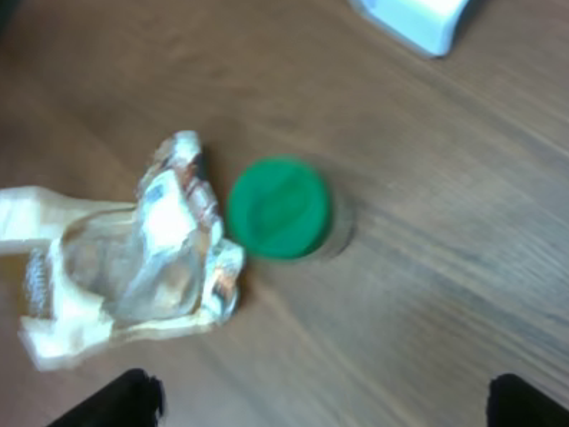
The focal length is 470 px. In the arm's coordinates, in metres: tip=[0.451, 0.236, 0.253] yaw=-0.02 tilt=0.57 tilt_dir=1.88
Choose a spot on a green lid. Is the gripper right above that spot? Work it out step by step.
Green lid: at (278, 205)
Going straight down, the gripper lands at: (405, 309)
Gap right in the image ≈ -0.073 m
Gap up in the image ≈ 0.068 m
Image right, in the arm's axes = (cos(yaw), sin(yaw)) = (cos(-0.02), sin(-0.02)) = (1.000, -0.020)
Image up, in the arm's axes = (-sin(yaw), cos(yaw)) = (0.020, 1.000)
Move = gap right * image right + gap up * image up = -0.073 * (1.000, -0.020) + 0.068 * (0.020, 1.000) = (-0.072, 0.069) m
Target = tip + move = (0.451, 0.236) + (-0.072, 0.069) = (0.379, 0.305) m
Distance to move = sqrt((-0.072)^2 + 0.069^2) = 0.100 m
Lined up (within 0.02 m)? 0.100 >= 0.02, so no
